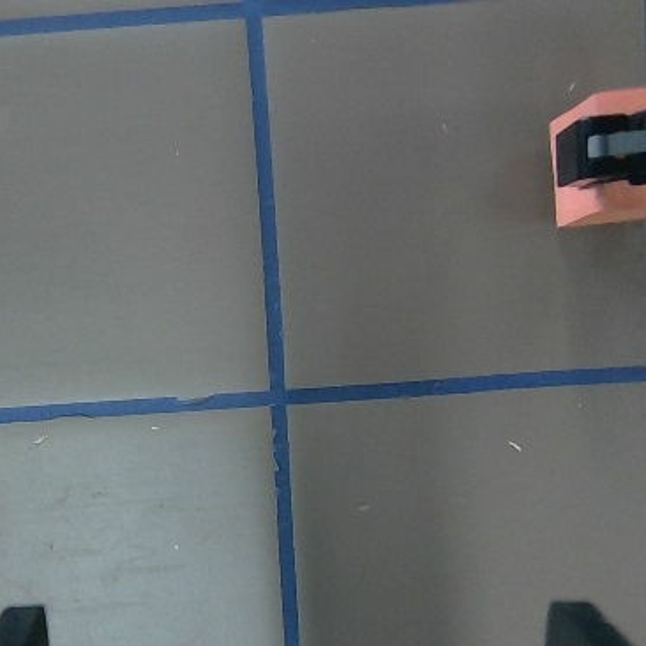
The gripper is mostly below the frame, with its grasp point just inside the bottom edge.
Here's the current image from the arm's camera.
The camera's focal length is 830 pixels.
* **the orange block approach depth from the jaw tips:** 30.2 centimetres
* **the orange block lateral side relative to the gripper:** right
